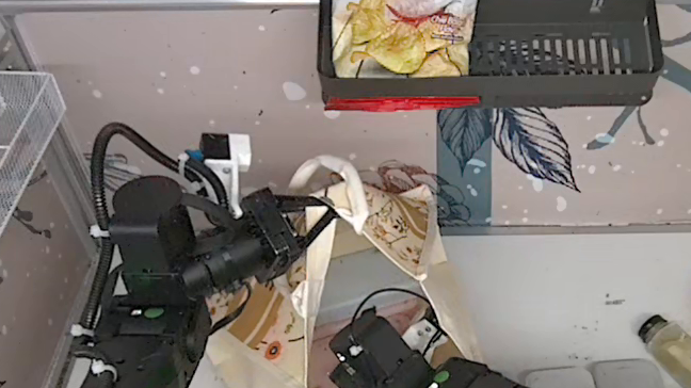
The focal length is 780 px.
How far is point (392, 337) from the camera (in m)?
0.76
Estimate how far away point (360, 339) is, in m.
0.73
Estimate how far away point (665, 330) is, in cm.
106.0
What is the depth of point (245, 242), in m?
0.72
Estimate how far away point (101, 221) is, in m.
0.64
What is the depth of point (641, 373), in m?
1.04
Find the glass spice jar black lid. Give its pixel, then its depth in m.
(674, 350), 1.041 m
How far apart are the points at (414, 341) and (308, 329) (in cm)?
14.9
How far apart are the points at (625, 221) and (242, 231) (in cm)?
73.9
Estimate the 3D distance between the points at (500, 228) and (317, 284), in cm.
54.1
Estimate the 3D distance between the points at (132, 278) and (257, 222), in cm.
12.0
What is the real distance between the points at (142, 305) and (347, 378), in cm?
25.7
